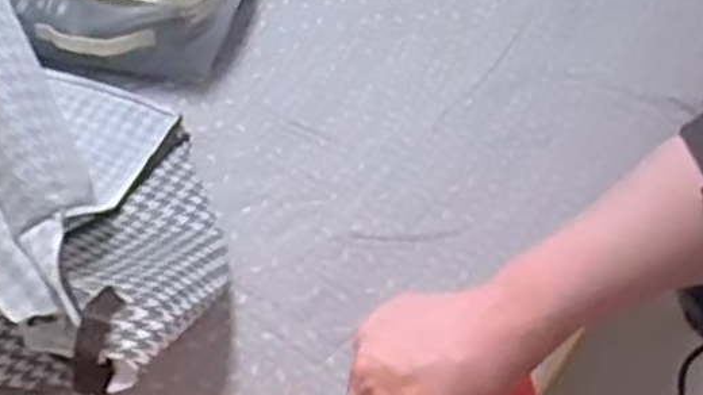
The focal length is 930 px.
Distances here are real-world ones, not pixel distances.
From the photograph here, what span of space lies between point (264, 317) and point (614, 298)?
2.123 feet

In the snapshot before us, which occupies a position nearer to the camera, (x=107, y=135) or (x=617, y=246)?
(x=617, y=246)

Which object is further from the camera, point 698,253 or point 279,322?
point 279,322

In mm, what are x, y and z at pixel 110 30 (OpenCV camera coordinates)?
(-317, -219, 1186)

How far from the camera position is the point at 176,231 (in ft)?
3.48

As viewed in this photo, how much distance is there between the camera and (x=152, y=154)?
114.4cm

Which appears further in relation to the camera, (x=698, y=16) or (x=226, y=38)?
(x=698, y=16)

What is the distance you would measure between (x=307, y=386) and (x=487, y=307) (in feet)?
1.91

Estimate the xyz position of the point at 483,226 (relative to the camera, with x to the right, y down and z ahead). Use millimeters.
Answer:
(159, 34, 1157)

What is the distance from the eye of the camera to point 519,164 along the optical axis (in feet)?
4.00

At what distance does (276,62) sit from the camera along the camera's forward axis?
1.29 meters

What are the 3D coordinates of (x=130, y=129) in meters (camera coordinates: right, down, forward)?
(-0.282, -0.087, 1.162)

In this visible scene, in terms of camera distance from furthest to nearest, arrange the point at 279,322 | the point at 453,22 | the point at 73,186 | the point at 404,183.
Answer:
the point at 453,22 > the point at 404,183 > the point at 279,322 > the point at 73,186

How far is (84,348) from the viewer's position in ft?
2.61

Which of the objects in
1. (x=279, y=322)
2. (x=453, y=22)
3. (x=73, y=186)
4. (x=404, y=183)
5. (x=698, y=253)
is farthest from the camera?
(x=453, y=22)

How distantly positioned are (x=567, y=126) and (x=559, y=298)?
81.7cm

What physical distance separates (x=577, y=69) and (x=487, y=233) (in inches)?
12.20

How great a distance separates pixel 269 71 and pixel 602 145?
1.484 ft

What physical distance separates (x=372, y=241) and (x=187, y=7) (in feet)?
1.21

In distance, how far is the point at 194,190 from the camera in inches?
44.89

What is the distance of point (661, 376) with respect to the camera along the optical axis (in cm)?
110.6

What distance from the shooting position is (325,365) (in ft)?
3.43

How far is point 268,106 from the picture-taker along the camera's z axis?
125.7 cm
